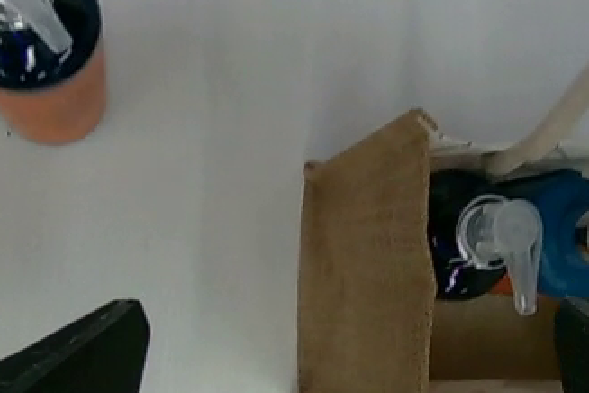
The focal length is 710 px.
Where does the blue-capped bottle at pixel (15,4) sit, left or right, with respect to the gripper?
Left
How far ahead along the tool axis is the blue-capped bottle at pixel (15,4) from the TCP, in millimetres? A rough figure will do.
~102mm
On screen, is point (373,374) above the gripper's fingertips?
No
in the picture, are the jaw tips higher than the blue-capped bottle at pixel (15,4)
No
